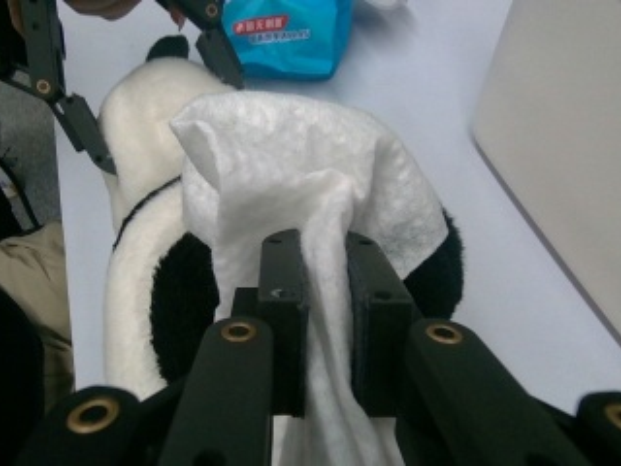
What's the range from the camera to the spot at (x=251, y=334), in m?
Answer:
0.067 metres
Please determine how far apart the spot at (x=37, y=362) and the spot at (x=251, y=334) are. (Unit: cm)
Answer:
36.6 centimetres
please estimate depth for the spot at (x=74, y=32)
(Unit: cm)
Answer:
43.0 centimetres
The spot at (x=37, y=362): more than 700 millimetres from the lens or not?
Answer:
no
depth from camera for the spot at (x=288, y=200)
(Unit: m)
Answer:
0.106 metres
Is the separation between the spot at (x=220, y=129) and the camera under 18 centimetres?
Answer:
yes
